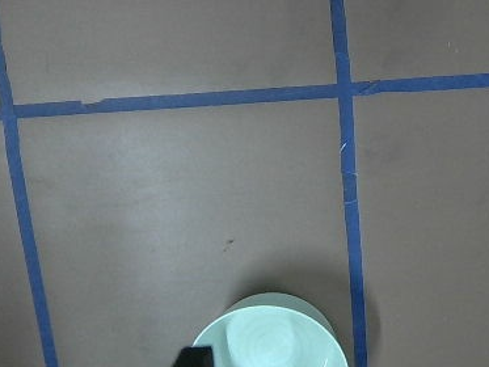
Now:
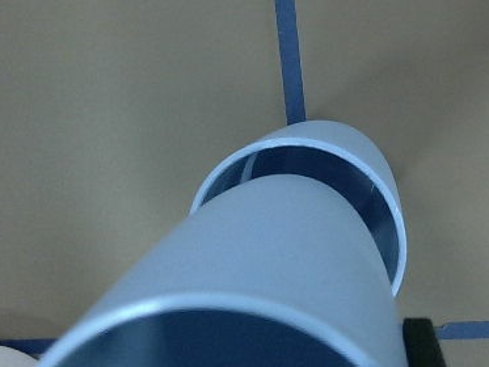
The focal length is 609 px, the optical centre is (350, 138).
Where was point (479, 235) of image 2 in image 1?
[118, 30]
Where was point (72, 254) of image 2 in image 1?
out of view
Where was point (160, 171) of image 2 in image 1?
out of view
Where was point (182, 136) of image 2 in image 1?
out of view
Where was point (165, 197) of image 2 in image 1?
out of view
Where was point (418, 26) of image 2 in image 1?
out of view
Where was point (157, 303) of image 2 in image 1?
out of view
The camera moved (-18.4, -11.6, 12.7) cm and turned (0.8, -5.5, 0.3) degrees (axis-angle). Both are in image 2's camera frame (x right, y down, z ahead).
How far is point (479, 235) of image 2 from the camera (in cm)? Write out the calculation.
In image 1: (118, 30)
Lens distortion: small
Corrected for the turn = (118, 30) rotated by (-0.8, 5.5, -0.3) degrees = (183, 43)
Shift in x = 183 − 479 = -296 px
Pixels from centre = 183 − 350 = -167 px
Depth = (focal length × move right − pixels from centre × move ahead) ÷ shift = (609 × (-18.4) − (-167) × 12.7) ÷ (-296) = (-11205.6 − (-2120.9)) ÷ (-296) = -9084.7 ÷ (-296) = 30.7 cm
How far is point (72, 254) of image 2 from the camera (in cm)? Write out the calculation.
In image 1: out of view, so can't triangulate
Depth ≈ 33.2 cm
